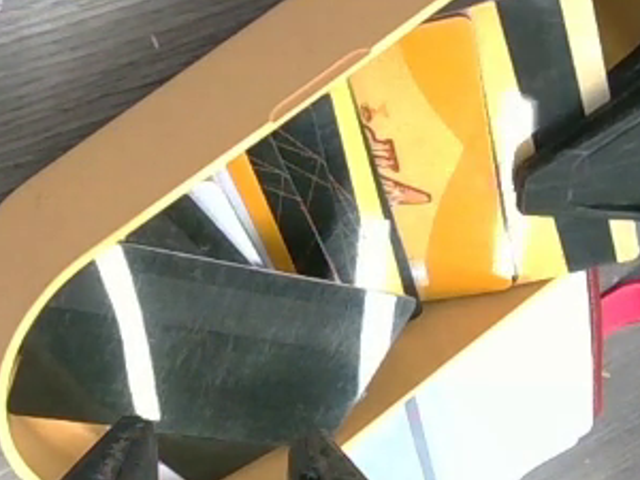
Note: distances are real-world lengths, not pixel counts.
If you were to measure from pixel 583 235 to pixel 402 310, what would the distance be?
49 mm

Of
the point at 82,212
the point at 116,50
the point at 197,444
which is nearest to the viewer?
the point at 82,212

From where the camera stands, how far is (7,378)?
0.174 meters

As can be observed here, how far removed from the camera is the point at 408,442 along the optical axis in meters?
0.320

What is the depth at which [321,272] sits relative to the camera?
22.5cm

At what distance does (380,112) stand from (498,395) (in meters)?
0.152

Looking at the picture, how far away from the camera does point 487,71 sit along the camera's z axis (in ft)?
0.713

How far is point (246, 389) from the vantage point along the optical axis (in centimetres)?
21.9

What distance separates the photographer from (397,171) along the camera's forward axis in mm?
229

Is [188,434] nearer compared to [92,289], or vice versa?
[92,289]

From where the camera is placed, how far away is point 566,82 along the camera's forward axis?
0.721ft

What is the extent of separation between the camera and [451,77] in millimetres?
218

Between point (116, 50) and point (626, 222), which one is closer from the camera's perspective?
point (116, 50)

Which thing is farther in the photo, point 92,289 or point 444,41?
point 444,41

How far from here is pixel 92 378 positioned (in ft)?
0.658

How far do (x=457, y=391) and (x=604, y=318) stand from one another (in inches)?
3.18

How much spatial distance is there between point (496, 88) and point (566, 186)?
1.13 inches

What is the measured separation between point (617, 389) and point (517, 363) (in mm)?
94

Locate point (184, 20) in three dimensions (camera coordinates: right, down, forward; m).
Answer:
(-0.031, -0.049, 0.209)

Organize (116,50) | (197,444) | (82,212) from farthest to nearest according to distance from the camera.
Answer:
(197,444) > (116,50) > (82,212)

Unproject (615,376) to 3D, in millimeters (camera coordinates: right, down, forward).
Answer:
(124, 58, 399)

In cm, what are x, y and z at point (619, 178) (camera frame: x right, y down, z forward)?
(6.9, -1.4, 22.2)
